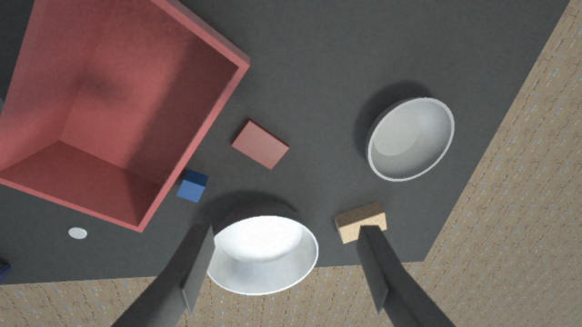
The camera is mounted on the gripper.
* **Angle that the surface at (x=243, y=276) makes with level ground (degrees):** 73 degrees
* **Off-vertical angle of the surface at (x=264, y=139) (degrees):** 90 degrees
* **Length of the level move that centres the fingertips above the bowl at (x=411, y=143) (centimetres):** 16.1 centimetres
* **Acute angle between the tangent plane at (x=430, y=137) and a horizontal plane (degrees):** 51 degrees
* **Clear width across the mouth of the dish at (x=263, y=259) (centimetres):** 14.0 centimetres
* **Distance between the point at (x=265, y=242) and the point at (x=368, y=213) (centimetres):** 15.4 centimetres
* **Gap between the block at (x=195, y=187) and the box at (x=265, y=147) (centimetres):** 5.3 centimetres
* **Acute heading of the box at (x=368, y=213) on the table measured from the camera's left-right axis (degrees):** 17 degrees
